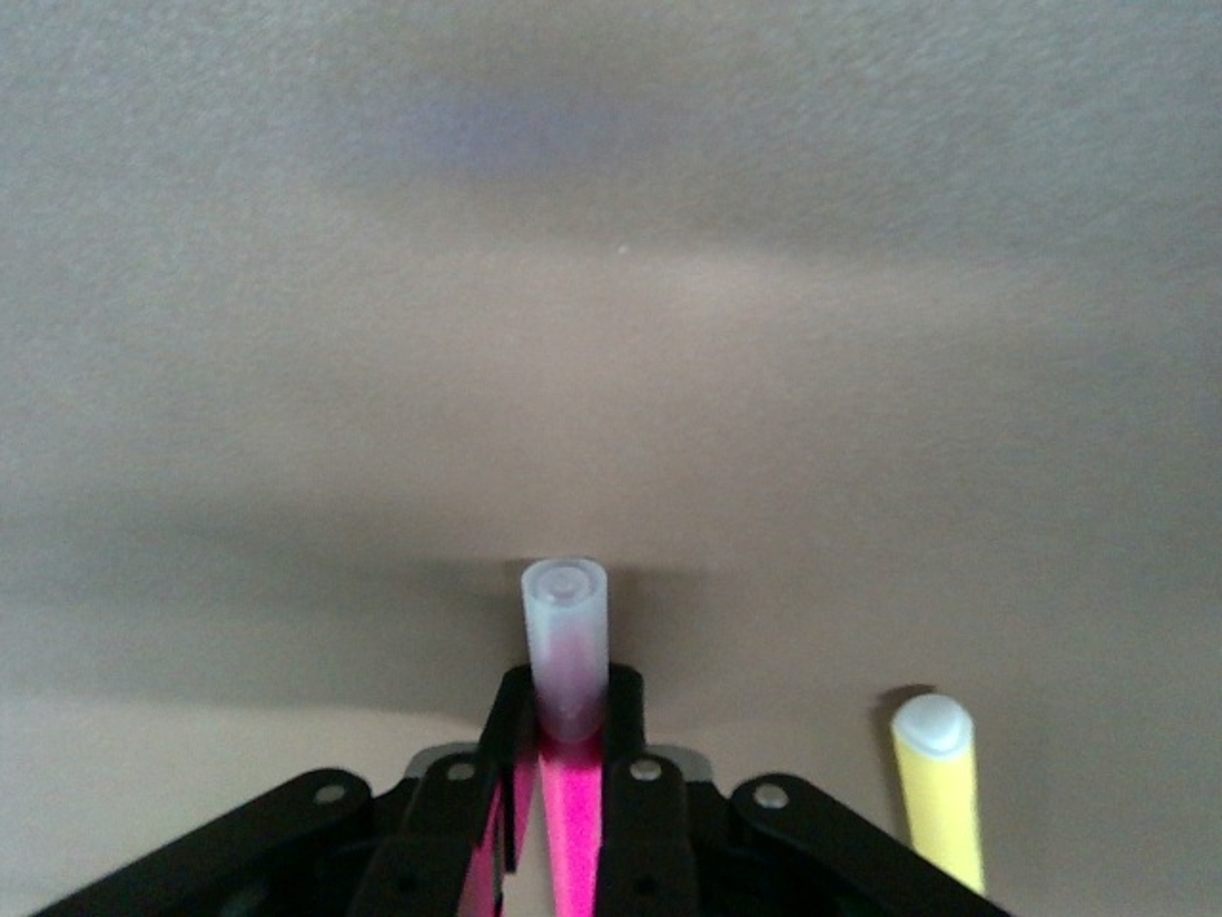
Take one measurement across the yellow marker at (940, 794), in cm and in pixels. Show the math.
Real size ≈ 1.7 cm
Opposite edges: (902, 797), (976, 792)
Apparent size = √((976 − 902)² + (797 − 792)²) = 74 px
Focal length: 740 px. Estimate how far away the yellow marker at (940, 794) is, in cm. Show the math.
Depth = focal length × real size ÷ apparent size = 740 × 1.7 ÷ 74 = 17.0 cm
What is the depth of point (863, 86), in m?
0.10
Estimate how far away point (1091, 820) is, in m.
0.18
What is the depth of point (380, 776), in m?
0.17
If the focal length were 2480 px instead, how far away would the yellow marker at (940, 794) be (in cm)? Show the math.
Depth = focal length × real size ÷ apparent size = 2480 × 1.7 ÷ 74 = 57.0 cm
